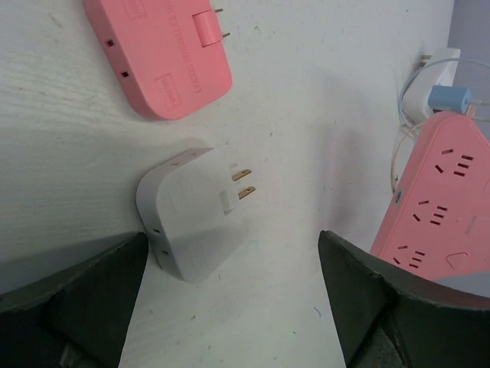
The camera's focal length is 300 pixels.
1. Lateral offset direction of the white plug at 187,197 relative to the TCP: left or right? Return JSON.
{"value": "left"}
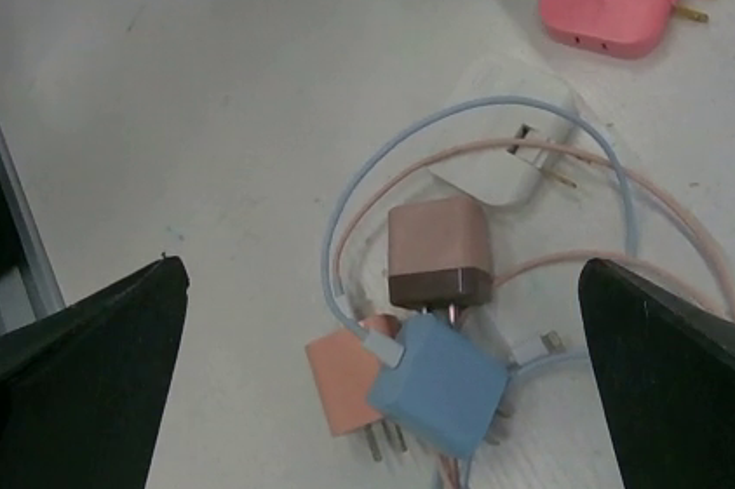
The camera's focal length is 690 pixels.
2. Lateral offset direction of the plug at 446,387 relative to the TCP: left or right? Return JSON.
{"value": "right"}
